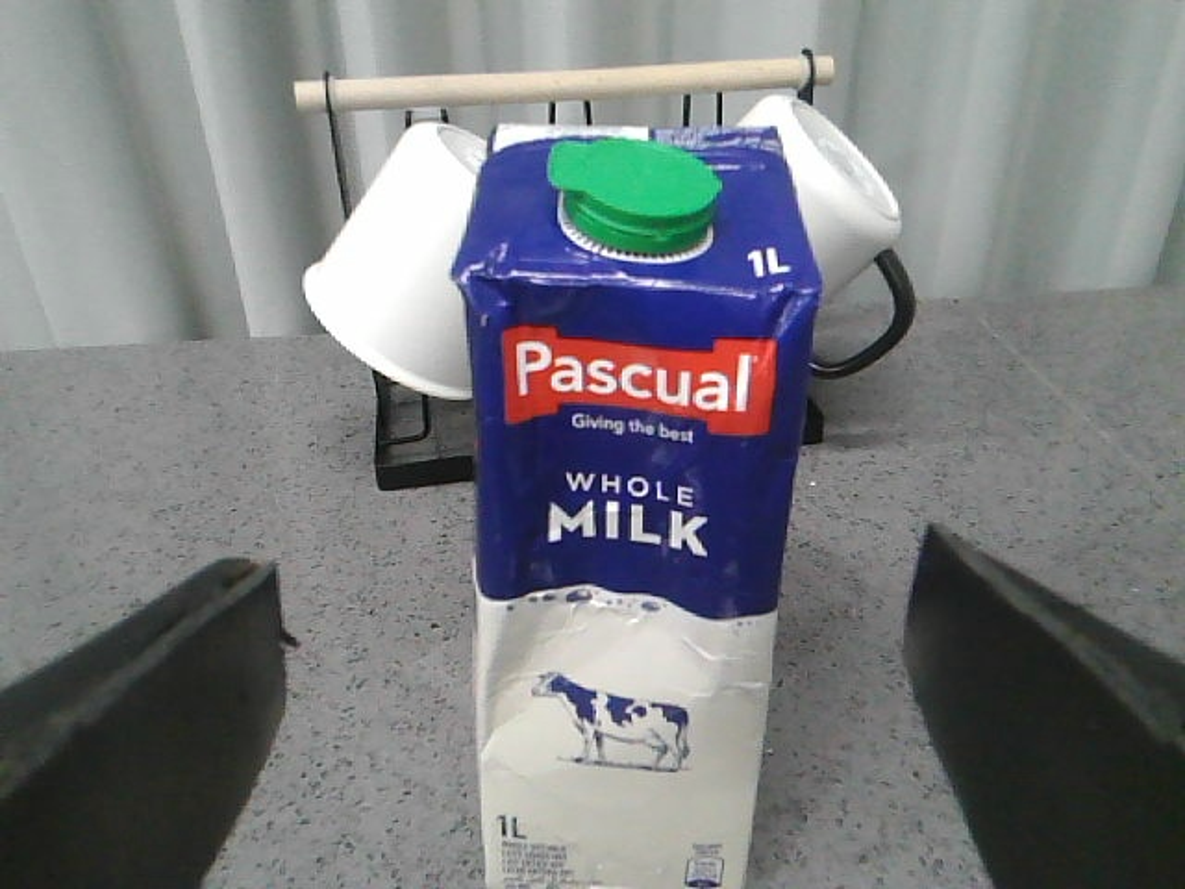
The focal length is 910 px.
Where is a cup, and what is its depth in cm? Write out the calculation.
Position in the image: (380, 291)
Endpoints: (385, 375), (398, 142)
Size in the image = √((398 - 385)² + (375 - 142)²) = 233 px
Actual size ≈ 9.6 cm
Distance from the camera = focal length × actual size / size in the image = 910 × 9.6 / 233 = 37.5 cm
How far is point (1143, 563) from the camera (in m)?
0.385
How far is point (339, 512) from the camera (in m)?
0.426
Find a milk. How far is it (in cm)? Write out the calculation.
Position in the image: (639, 378)
Endpoints: (478, 509), (787, 509)
Size in the image = 787 - 478 = 309 px
Actual size ≈ 6.6 cm
Distance from the camera = focal length × actual size / size in the image = 910 × 6.6 / 309 = 19.4 cm
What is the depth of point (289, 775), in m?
0.302
